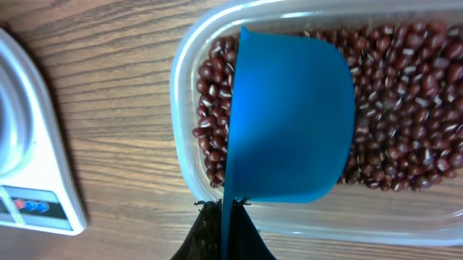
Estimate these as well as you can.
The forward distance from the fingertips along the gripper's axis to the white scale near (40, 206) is 11.0 cm.
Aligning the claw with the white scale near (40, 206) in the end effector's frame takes 19.3 cm to the left and 9.9 cm down.
